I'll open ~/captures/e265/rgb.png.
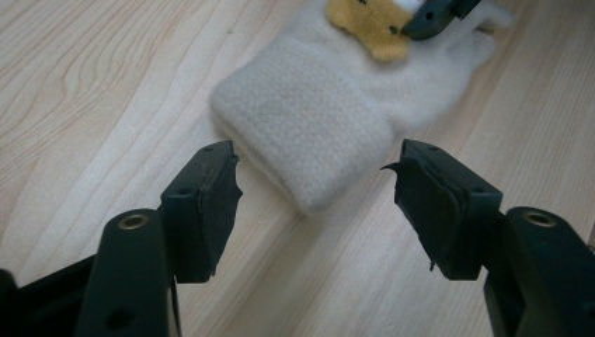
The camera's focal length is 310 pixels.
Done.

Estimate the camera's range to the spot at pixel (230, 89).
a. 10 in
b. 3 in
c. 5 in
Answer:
c. 5 in
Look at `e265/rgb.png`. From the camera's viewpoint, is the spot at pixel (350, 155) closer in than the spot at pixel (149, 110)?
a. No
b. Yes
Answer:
b. Yes
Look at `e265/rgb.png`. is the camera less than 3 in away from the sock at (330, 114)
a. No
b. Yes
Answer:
a. No
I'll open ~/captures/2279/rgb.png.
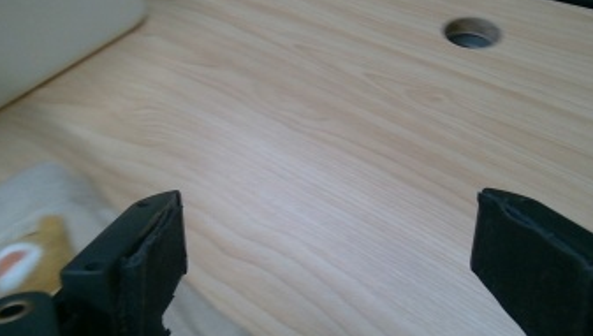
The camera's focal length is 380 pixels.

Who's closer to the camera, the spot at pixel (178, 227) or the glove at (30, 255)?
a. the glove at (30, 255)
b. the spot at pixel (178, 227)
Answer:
b. the spot at pixel (178, 227)
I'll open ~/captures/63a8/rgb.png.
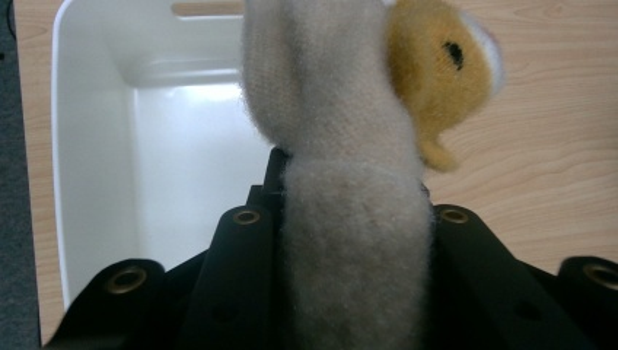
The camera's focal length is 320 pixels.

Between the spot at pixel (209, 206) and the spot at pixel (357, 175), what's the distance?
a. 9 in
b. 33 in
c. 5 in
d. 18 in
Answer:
a. 9 in
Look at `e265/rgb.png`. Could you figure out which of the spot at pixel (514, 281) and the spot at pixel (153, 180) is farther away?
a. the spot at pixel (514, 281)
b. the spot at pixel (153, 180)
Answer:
b. the spot at pixel (153, 180)
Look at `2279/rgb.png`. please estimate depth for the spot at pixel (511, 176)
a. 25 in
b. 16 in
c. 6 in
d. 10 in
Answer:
d. 10 in
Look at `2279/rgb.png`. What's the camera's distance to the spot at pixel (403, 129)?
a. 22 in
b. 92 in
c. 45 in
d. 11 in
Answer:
d. 11 in
